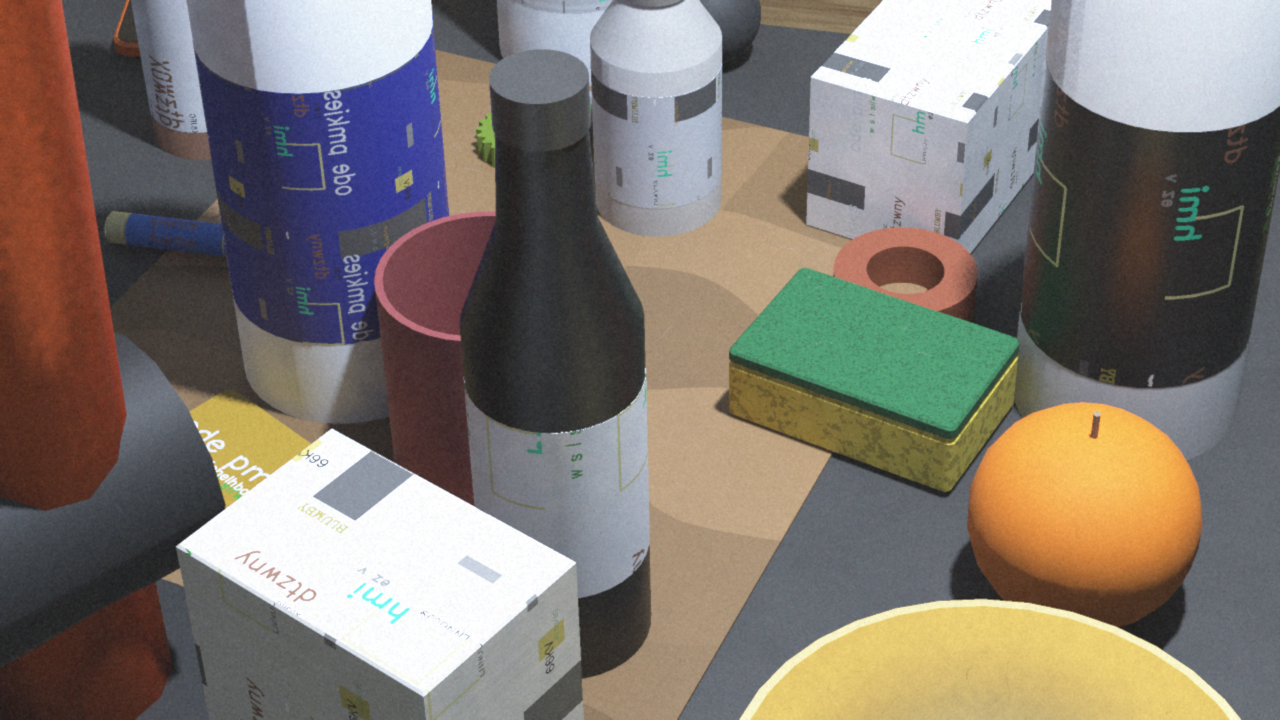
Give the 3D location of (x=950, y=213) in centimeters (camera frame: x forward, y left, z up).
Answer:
(101.9, -12.9, 6.1)

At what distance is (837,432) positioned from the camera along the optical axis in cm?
94.1

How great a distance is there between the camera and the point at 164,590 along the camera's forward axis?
85.1 centimetres

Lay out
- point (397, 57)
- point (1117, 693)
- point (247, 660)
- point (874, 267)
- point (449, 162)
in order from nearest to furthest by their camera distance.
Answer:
point (247, 660), point (1117, 693), point (397, 57), point (874, 267), point (449, 162)

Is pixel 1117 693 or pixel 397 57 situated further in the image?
pixel 397 57

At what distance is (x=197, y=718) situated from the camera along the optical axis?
0.81 m

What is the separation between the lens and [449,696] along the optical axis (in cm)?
64.3

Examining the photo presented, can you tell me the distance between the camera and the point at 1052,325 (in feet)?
3.03

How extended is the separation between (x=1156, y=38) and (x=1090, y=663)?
0.687 ft

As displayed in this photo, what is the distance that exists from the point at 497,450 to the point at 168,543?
11.0 centimetres

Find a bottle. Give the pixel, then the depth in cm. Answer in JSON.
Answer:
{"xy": [560, 359], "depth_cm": 77.1}

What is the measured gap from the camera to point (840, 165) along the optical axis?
1035 millimetres

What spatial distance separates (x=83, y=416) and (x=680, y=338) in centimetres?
33.8

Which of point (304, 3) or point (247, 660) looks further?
point (304, 3)

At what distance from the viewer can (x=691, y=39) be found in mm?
1010

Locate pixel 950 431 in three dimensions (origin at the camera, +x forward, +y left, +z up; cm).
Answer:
(91.0, -11.5, -2.6)

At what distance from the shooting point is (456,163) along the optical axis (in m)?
1.11

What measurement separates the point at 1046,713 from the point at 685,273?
30.0 cm
